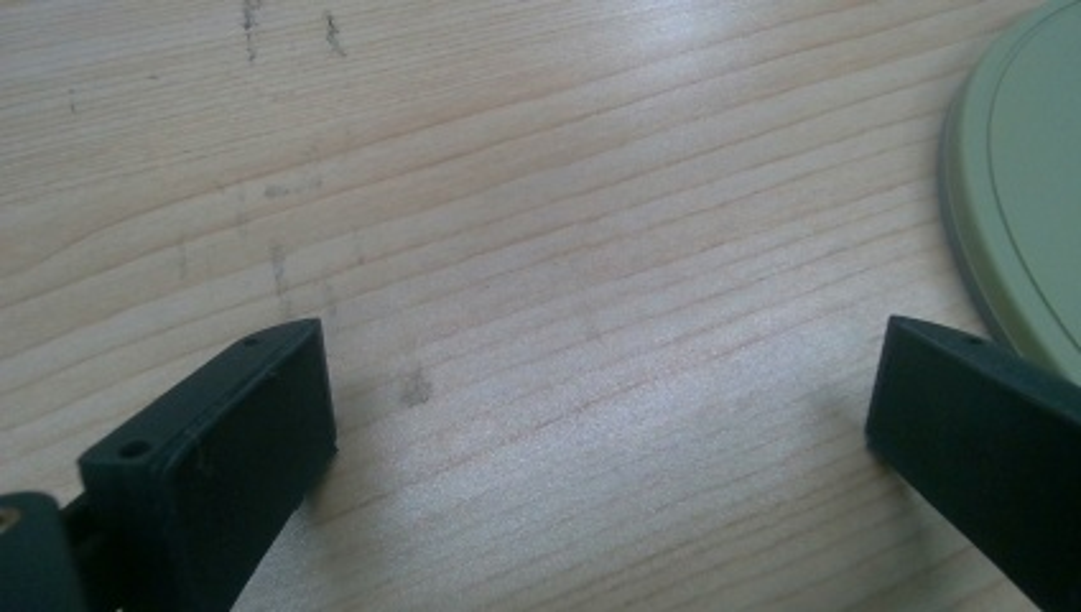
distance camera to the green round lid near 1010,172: 11 cm
